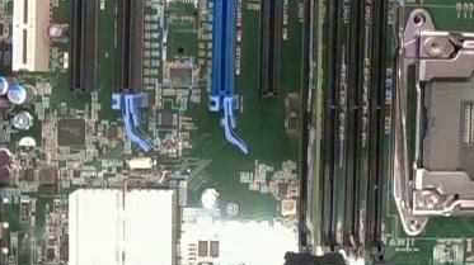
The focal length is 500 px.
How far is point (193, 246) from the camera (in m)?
0.23
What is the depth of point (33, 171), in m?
0.22
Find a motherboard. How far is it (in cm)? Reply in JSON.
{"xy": [339, 20], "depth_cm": 22.5}
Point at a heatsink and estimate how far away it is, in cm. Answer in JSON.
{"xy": [122, 242], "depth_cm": 21.5}
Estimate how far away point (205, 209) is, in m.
0.23
